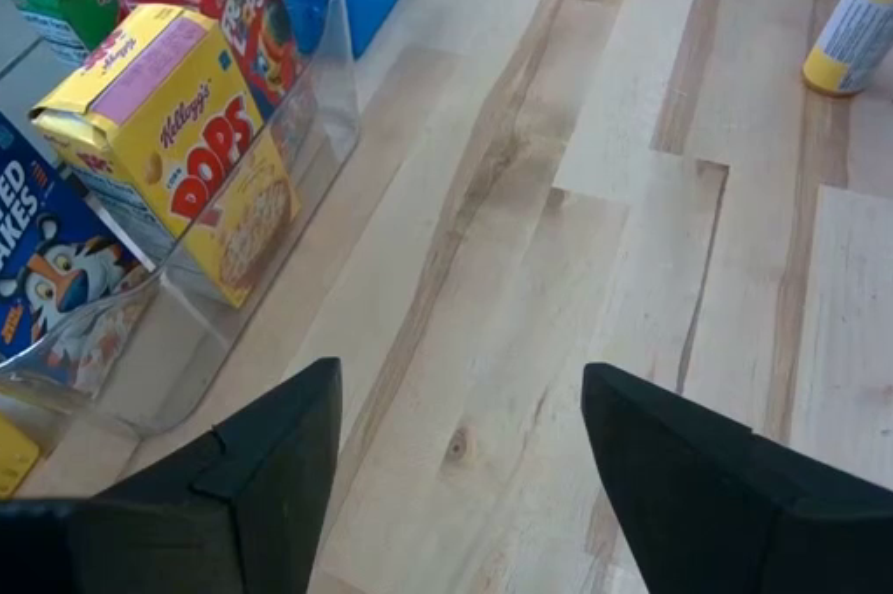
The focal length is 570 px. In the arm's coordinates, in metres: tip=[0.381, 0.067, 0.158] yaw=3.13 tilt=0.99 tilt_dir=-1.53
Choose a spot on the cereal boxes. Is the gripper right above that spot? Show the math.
Cereal boxes: pixel (182, 147)
Going straight down, the gripper lands at: (472, 549)
Gap right in the picture ~ -0.106 m
Gap up in the picture ~ 0.129 m
Picture right, in the arm's axes = (cos(yaw), sin(yaw)) = (cos(3.13), sin(3.13)) = (-1.000, 0.012)
Picture up, in the arm's axes = (-sin(yaw), cos(yaw)) = (-0.012, -1.000)
Move = gap right * picture right + gap up * picture up = -0.106 * (-1.000, 0.012) + 0.129 * (-0.012, -1.000) = (0.104, -0.130) m
Target = tip + move = (0.381, 0.067) + (0.104, -0.130) = (0.485, -0.063) m
Length of the move = sqrt(0.104**2 + (-0.130)**2) = 0.166 m
Lined up (within 0.02 m)? 0.166 >= 0.02, so no
